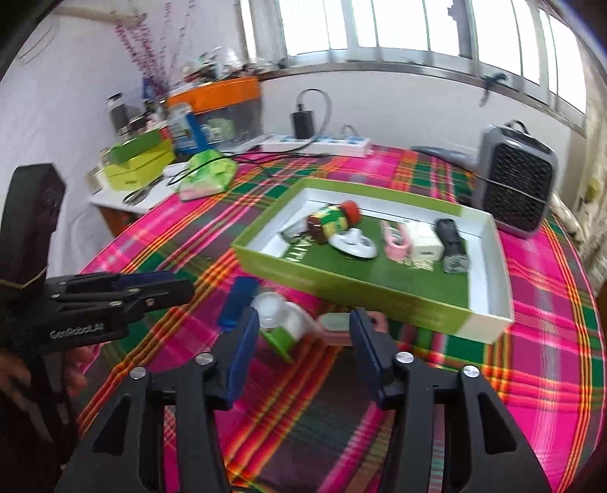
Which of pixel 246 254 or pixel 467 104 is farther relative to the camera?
pixel 467 104

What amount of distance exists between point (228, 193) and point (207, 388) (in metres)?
0.355

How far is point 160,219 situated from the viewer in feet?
1.143

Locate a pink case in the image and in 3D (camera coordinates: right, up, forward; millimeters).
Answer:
(338, 328), at (24, -49, 147)

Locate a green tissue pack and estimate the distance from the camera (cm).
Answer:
(209, 175), 35.8 cm

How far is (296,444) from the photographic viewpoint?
0.359ft

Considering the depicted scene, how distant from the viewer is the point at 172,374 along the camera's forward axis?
0.226ft

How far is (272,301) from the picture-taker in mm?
175

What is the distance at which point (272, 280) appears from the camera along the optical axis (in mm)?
210

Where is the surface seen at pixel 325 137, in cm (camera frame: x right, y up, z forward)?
(5.4, 27.2, 49.0)

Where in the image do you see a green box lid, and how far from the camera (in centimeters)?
(342, 286), 16.8 centimeters

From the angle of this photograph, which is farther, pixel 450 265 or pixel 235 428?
pixel 450 265

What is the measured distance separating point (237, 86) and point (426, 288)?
2.180 feet

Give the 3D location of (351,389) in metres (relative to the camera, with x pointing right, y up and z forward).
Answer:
(0.033, -0.090, 0.134)

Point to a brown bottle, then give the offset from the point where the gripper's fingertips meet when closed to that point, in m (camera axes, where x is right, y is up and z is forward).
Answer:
(332,222), offset (0.029, 0.068, 0.097)

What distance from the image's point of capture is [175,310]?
0.200 meters

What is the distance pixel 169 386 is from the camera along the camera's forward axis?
0.062m

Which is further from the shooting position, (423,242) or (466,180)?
(466,180)

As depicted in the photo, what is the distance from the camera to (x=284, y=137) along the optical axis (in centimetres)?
52.7

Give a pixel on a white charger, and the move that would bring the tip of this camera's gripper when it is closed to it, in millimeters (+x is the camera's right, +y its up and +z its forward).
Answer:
[425,245], offset (113, 45, 66)

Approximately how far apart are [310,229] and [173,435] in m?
0.226

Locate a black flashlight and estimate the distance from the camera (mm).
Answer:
(452,245), 190 mm

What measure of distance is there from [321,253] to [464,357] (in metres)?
0.163
